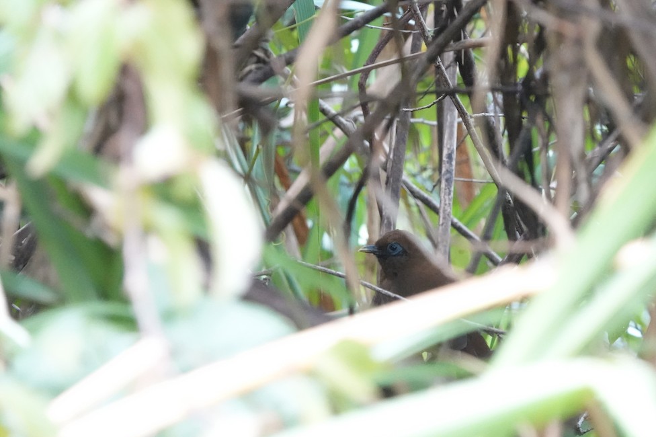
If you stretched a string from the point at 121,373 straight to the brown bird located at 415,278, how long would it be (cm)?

43.1 cm

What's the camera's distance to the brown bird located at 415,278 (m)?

0.813 m

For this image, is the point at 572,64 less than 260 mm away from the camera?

no

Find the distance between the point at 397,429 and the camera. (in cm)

36.9 cm

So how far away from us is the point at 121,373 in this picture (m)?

0.394 m

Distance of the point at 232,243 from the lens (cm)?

37.6 cm

